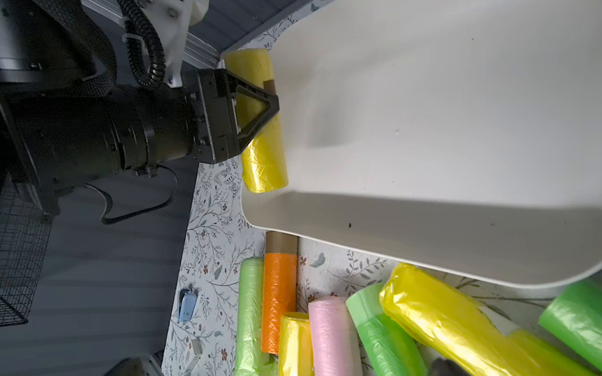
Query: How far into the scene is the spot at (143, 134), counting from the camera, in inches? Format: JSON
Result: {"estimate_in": 7.8}
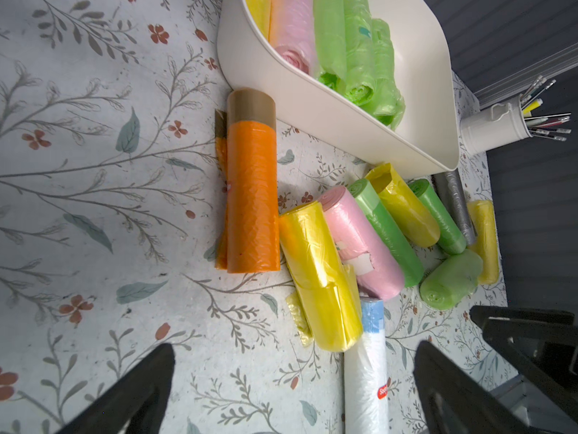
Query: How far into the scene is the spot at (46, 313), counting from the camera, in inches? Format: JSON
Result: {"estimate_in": 5.8}
